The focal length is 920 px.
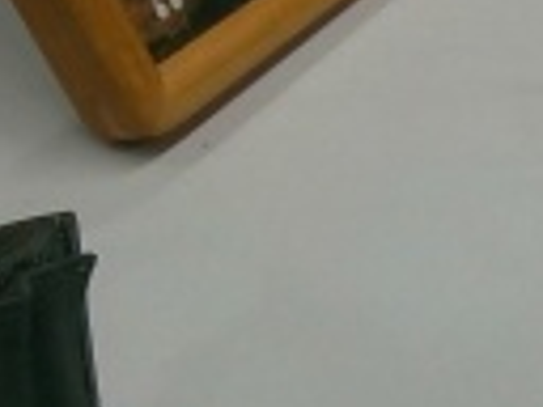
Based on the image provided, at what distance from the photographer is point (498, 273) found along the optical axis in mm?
199

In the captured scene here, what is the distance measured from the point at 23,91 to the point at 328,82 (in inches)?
3.18

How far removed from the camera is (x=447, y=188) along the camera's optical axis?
222mm

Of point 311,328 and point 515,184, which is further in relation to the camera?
point 515,184

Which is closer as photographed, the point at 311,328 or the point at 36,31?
the point at 311,328

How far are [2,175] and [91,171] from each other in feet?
0.067

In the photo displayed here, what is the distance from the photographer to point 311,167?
23.1 cm

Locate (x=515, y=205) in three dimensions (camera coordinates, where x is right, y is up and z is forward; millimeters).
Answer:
(59, 0, 216)

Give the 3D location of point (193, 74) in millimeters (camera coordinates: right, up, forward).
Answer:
(-18, 32, 234)

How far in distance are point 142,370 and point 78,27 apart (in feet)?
0.261

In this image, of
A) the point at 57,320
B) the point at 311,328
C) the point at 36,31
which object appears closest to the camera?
the point at 57,320

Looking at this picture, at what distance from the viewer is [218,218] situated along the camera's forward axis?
8.57 inches

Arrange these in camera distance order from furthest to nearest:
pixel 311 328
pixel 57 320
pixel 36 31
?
pixel 36 31 → pixel 311 328 → pixel 57 320

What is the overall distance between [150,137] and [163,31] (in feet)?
0.089

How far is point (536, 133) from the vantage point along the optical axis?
238 mm

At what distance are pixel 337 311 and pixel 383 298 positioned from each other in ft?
0.034

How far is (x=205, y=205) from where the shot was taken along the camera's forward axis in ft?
0.727

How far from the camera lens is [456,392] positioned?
174mm

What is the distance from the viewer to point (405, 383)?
0.177m

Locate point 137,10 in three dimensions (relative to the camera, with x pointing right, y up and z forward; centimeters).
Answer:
(-3.0, 4.6, 22.9)

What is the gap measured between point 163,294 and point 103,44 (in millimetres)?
59

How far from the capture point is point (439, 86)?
25.6cm
